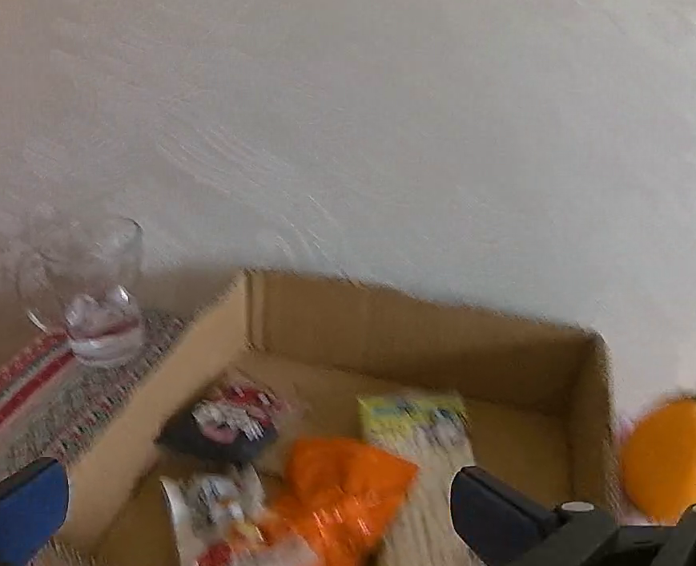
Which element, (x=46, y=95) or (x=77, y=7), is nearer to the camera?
(x=77, y=7)

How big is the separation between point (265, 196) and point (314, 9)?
0.14 metres

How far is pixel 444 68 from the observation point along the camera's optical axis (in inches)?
13.49

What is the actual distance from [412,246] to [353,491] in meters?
0.17

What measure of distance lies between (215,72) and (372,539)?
30.5 cm

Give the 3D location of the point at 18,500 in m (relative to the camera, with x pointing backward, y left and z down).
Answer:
(-0.094, 0.061, 0.041)

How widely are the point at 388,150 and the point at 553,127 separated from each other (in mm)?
107

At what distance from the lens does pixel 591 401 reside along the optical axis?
13.10 inches

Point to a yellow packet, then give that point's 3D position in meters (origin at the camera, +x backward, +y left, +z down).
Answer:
[420, 485], at (-0.304, -0.041, 0.107)

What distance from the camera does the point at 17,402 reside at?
37.4cm

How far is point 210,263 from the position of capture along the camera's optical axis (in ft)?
1.47

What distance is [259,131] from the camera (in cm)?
39.0

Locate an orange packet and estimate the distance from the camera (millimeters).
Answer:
[336, 501], 285 millimeters

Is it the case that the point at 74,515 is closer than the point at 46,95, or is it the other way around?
the point at 74,515

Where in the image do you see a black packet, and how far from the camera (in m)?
(221, 421), 0.327 m

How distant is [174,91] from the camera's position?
392 millimetres

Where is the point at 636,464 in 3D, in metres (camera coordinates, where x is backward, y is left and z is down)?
(-0.330, -0.185, 0.108)

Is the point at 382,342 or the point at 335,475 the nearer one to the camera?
the point at 335,475

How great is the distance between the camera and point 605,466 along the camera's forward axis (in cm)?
27.1

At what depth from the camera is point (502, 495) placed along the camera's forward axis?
0.360 feet
